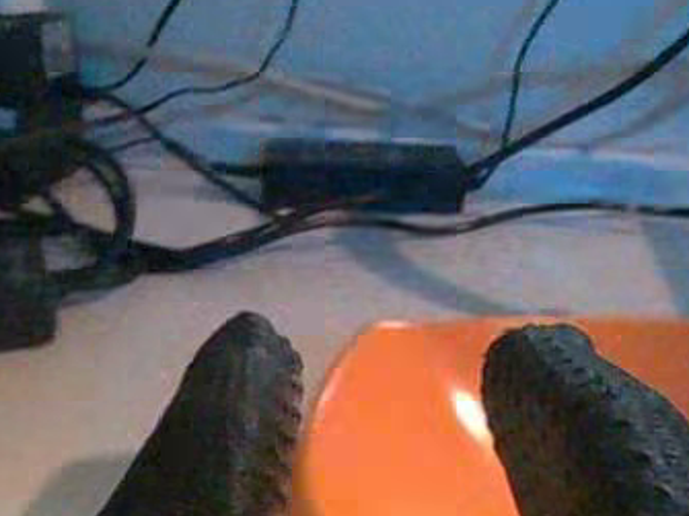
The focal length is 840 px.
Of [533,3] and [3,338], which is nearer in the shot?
[3,338]

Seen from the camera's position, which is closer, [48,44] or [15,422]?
[15,422]

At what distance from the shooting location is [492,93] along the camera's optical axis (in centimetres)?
56.0

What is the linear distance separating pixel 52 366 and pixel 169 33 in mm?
299

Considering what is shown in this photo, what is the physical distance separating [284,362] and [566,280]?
0.387 metres

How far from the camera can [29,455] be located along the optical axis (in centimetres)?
29.3

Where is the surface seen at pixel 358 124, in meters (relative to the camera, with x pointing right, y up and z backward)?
(0.010, 0.093, -0.581)

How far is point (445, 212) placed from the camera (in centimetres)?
53.8

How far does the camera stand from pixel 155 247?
0.442 metres

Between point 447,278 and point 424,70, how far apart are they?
17.5cm

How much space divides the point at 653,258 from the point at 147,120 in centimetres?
33.4

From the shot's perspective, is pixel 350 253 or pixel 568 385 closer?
pixel 568 385

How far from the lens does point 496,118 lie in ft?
1.856

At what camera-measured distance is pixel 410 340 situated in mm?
242

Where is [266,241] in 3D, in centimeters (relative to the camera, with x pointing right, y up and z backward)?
(-4.4, 0.9, -46.9)

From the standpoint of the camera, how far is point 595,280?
18.24 inches

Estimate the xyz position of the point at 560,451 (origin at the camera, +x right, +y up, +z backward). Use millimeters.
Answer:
(21, -19, -78)

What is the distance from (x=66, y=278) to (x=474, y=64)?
303 millimetres

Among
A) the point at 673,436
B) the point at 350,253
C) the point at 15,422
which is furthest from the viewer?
the point at 350,253

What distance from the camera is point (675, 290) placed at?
0.456 m

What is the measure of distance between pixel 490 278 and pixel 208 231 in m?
0.168

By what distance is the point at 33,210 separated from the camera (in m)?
0.468

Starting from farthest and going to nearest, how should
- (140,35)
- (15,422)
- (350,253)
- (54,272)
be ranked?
(140,35) > (350,253) > (54,272) > (15,422)
